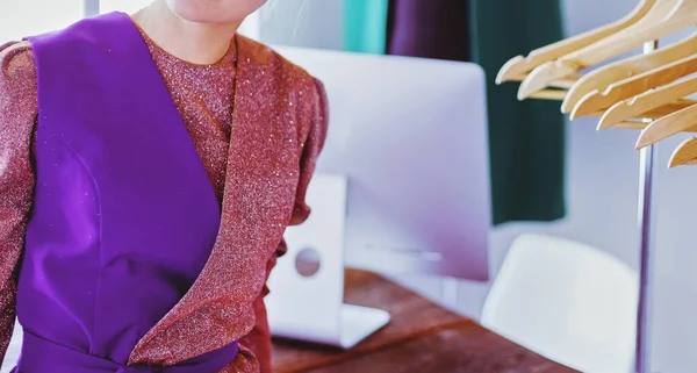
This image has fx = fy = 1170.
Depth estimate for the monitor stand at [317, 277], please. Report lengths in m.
2.230 m

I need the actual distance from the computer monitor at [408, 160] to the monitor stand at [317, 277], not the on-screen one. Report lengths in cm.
28.1 cm

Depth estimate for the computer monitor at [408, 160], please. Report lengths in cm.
223.0 cm

